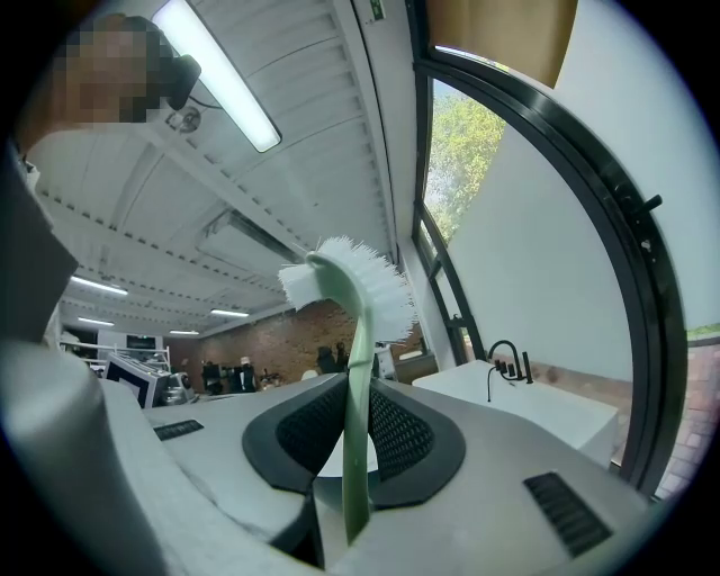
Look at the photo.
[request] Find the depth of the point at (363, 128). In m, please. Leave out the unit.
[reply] 1.616
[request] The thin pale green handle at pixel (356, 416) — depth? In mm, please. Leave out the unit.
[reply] 88
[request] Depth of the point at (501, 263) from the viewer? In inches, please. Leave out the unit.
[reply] 46.9
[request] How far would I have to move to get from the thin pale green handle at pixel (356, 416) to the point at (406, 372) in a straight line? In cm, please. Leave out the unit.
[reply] 247.6
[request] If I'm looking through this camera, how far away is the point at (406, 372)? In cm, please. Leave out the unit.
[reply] 217.3
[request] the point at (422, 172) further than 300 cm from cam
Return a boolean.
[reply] false
